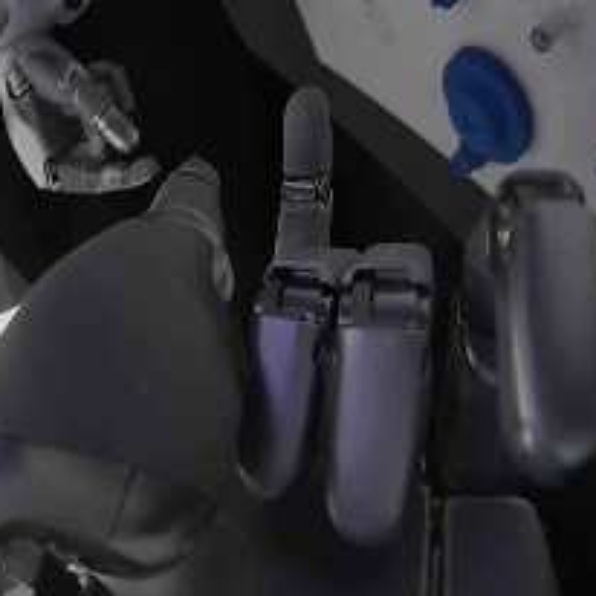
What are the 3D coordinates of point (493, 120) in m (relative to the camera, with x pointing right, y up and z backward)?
(0.104, 0.068, -0.184)

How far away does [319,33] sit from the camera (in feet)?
1.087

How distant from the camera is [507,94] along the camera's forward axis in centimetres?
17.0

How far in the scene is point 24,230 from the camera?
119.6 centimetres

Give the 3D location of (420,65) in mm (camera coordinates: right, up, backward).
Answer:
(85, 119, -236)

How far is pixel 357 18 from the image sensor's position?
263mm

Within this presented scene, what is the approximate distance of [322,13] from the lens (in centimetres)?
30.0

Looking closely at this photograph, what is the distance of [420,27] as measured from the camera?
0.208 m

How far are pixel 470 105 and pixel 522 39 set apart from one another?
1.86 inches

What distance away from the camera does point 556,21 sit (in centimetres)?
12.3

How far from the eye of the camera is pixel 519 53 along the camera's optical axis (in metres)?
0.155

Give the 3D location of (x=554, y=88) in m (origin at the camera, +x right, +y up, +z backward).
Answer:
(0.119, 0.068, -0.148)

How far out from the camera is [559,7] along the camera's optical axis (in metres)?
0.119
